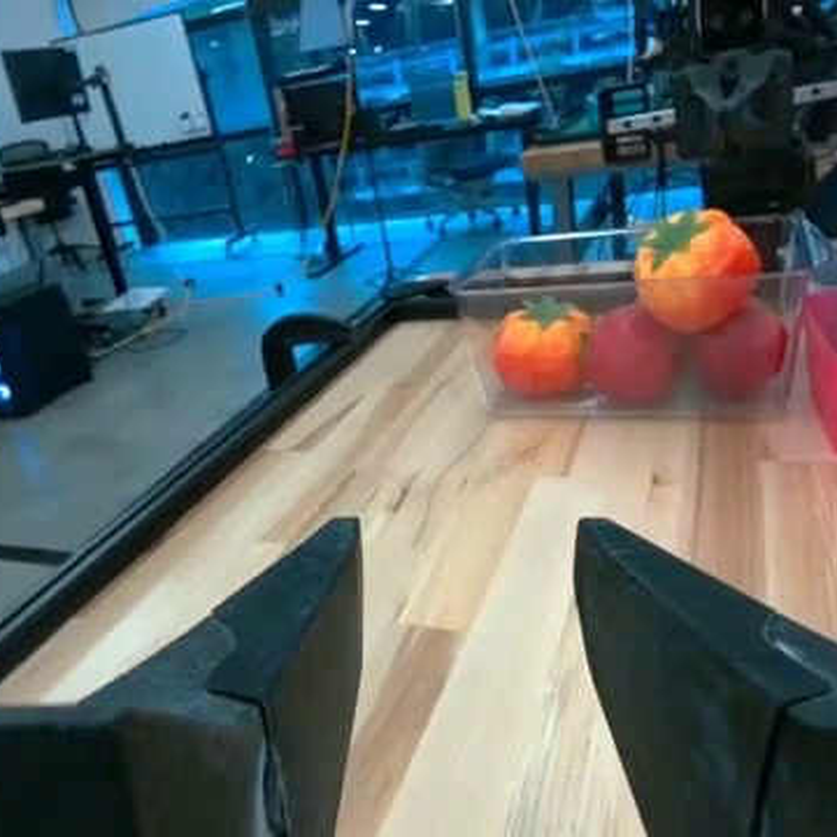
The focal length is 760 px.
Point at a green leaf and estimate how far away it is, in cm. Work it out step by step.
Location: (668, 240)
Edge pixels: (652, 249), (699, 218)
Size in pixels = √((699 - 652)² + (249 - 218)²) = 56 px
Real size ≈ 3.4 cm
Distance from the camera = focal length · real size / size in pixels = 760 · 3.4 / 56 = 46.1 cm
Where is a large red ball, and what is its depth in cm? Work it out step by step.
Location: (633, 363)
Edge pixels: (589, 354), (680, 354)
Size in pixels = 680 - 589 = 91 px
Real size ≈ 5.8 cm
Distance from the camera = focal length · real size / size in pixels = 760 · 5.8 / 91 = 48.4 cm
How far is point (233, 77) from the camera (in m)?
4.837
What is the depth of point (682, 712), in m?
0.073
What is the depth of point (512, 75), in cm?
418.7
